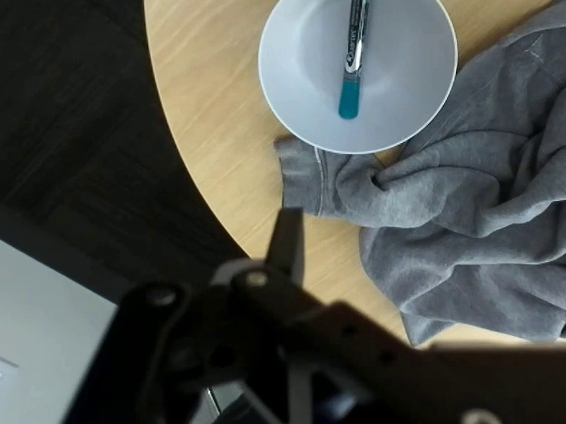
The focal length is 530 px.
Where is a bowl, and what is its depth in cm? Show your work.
Location: (413, 52)
Opposite edges: (258, 58), (457, 58)
Span in the image = 457 - 258 = 199 px
Real span ≈ 17.1 cm
Distance = focal length · real span / span in the image = 530 · 17.1 / 199 = 45.5 cm
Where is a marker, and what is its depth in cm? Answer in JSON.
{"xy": [355, 47], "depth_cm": 48.5}
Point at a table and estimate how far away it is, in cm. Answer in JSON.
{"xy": [205, 15], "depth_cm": 47.1}
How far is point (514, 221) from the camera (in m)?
0.528
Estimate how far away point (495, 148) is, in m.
0.552
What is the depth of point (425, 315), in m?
0.626
